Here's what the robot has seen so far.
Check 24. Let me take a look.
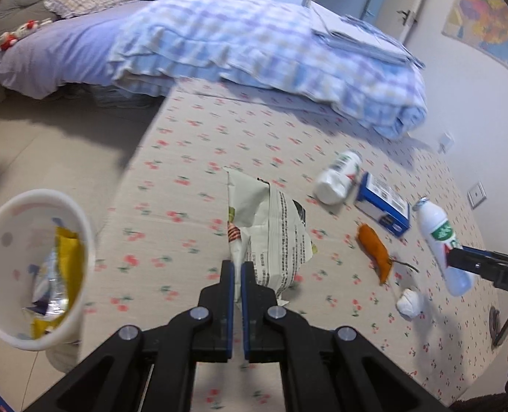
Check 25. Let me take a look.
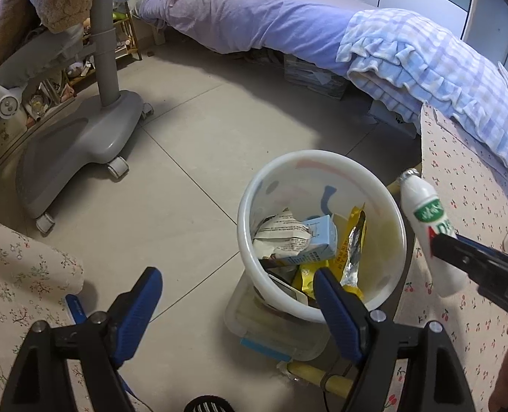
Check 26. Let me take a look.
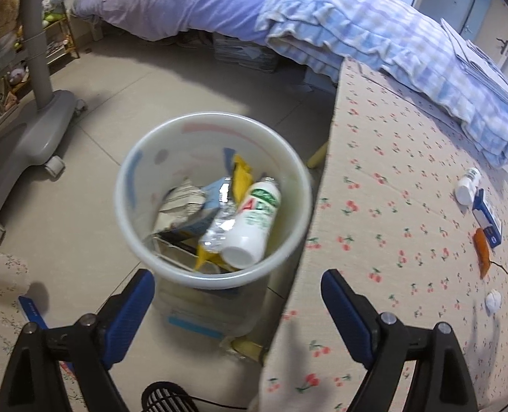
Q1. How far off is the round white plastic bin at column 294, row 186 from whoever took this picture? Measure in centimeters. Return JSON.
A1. {"result_cm": 23.1}

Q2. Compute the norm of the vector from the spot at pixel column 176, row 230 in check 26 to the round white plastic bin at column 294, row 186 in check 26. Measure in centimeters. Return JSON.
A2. {"result_cm": 15.2}

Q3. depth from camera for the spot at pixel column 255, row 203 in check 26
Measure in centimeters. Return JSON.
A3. {"result_cm": 21.8}

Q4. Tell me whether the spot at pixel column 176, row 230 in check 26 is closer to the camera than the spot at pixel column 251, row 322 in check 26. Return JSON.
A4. {"result": true}

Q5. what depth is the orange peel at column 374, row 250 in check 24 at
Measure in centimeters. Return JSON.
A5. {"result_cm": 23.5}

